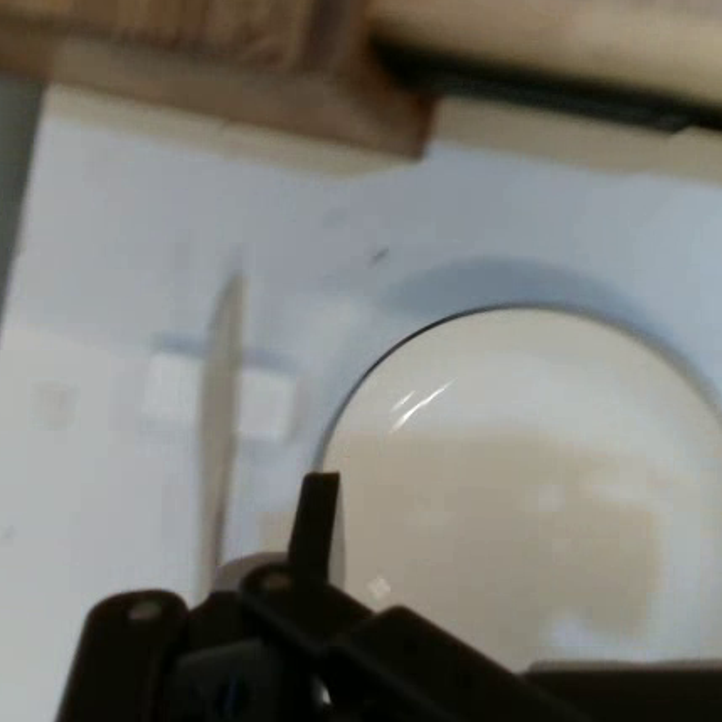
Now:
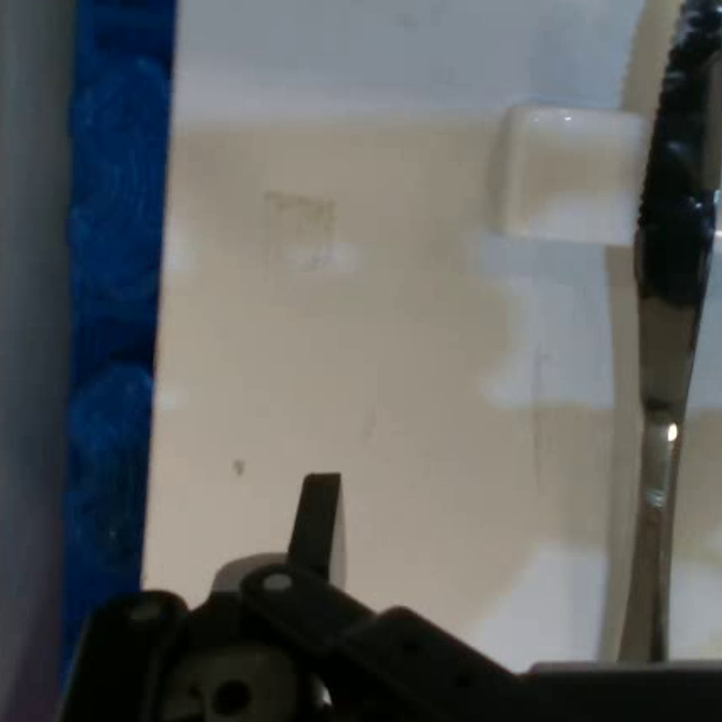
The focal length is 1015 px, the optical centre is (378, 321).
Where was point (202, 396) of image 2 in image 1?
out of view
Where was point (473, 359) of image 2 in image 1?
[130, 484]
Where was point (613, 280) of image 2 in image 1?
[202, 445]
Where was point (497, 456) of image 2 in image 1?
[137, 542]
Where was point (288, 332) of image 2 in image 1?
[39, 462]
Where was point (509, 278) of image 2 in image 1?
[152, 440]
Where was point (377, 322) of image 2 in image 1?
[84, 459]
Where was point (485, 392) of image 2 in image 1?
[134, 504]
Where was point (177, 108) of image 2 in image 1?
[2, 337]
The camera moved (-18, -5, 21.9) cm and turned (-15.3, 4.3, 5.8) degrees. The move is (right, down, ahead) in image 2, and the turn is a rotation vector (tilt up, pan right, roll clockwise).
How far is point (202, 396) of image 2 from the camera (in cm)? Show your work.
Match in image 1: out of view, so can't triangulate
Estimated depth ≈ 28.7 cm
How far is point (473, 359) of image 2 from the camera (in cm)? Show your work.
Match in image 1: (130, 484)
Lens distortion: small
With the camera's turn undone = (130, 484) rotated by (15.3, -4.3, -5.8) degrees = (55, 241)
Shift in x = 55 − 473 = -418 px
Pixels from centre = 55 − 378 = -323 px
Depth = (focal length × move right − pixels from centre × move ahead) ÷ shift = (1015 × (-18) − (-323) × 21.9) ÷ (-418) = (-18270 − (-7073.7)) ÷ (-418) = -11196.3 ÷ (-418) = 26.8 cm
